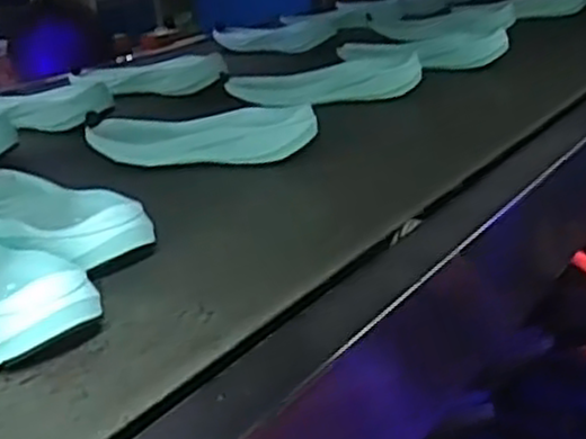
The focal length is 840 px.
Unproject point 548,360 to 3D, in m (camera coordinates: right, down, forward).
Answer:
(0.364, 0.202, 1.194)

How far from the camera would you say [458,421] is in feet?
3.083

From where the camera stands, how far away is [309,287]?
46.8 cm

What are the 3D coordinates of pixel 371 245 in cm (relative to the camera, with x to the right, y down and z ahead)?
(4.9, 1.6, 52.1)

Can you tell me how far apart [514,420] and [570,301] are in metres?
0.333

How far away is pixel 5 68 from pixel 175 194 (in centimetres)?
99.2

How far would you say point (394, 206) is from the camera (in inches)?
23.54

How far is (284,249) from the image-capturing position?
21.13 inches

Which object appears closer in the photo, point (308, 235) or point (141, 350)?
point (141, 350)

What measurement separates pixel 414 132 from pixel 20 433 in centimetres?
53.9

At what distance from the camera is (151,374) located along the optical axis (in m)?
0.405

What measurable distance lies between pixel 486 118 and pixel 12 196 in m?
0.457

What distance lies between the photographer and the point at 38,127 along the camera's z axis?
87.6cm

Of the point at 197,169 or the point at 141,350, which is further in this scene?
the point at 197,169

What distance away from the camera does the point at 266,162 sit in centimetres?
72.3

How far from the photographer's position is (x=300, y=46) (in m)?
1.242

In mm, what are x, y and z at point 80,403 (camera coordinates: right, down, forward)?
(-98, 85, 386)

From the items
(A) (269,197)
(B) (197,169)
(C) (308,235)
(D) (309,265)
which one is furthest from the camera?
(B) (197,169)

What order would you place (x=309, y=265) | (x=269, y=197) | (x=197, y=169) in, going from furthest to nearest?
1. (x=197, y=169)
2. (x=269, y=197)
3. (x=309, y=265)

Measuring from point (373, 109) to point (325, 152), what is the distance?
0.488 ft

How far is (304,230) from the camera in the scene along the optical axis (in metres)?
0.570

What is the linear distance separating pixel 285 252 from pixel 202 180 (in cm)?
19.1
